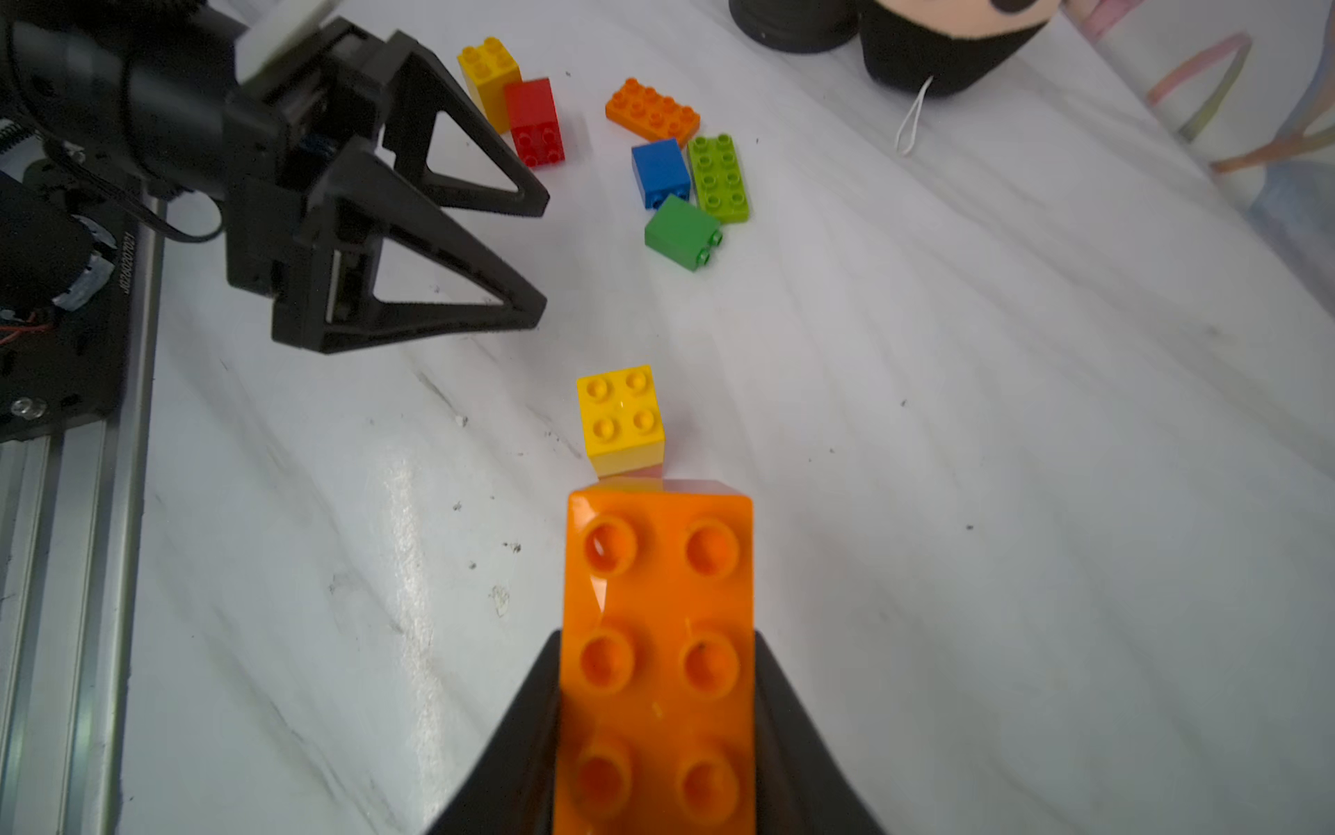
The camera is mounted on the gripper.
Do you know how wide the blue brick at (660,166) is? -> ~3.4 cm
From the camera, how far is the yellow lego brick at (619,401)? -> ~18.7 cm
